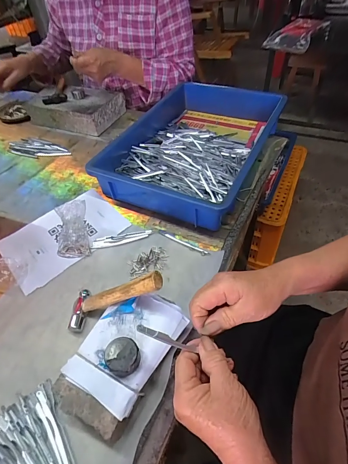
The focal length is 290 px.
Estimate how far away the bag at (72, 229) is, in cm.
50.3
